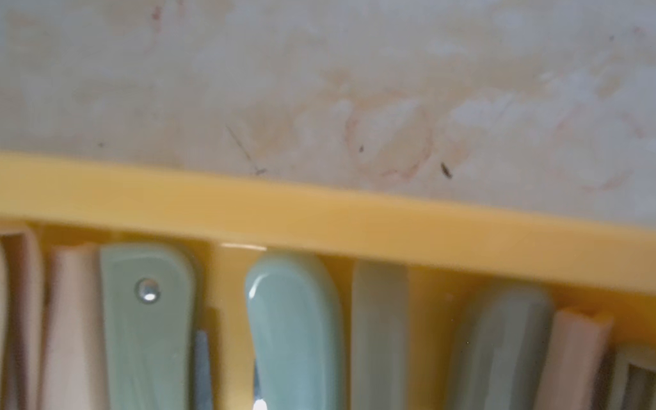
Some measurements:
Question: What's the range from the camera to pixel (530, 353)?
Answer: 85 mm

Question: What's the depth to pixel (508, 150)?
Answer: 99 mm

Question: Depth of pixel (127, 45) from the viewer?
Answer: 111 mm

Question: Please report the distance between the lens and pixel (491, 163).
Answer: 100 mm

